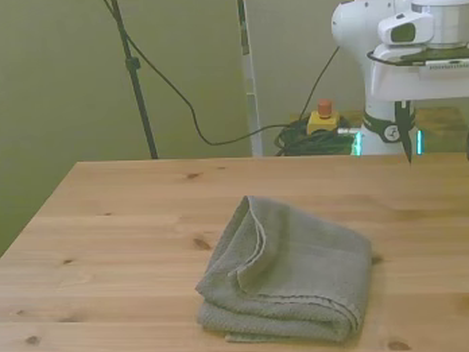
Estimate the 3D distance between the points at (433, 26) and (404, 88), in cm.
9.1
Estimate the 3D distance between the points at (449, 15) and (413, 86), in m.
0.105
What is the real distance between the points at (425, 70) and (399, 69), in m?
0.034
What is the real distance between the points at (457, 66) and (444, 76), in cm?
2.1
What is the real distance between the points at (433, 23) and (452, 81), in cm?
8.9
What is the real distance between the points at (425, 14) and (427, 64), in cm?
6.9
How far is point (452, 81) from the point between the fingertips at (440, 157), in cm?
11.9
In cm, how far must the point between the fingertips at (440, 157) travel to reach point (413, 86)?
12.3
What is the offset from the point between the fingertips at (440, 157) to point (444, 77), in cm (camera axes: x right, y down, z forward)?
-1.2, -10.1, -7.2
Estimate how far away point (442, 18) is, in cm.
65.3
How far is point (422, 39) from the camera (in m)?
0.672
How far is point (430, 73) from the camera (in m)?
0.709
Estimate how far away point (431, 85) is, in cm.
71.7
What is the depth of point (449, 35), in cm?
66.2
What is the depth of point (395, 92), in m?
0.722
